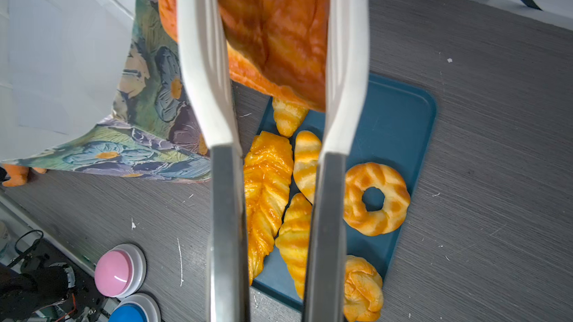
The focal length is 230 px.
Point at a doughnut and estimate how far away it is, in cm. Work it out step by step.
Position in the image: (370, 174)
Edges: (375, 235), (379, 164)
Apparent span = sqrt((379 - 375)^2 + (235 - 164)^2) = 71 px
Physical span: about 10.0 cm
Depth = focal length * physical span / apparent span = 230 * 10.0 / 71 = 32.4 cm
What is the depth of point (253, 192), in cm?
37.1
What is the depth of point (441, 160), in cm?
36.2
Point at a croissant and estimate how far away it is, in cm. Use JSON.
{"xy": [267, 163], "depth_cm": 36.9}
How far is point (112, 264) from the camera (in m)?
0.402
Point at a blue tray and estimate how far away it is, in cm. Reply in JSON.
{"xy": [399, 113], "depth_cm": 37.8}
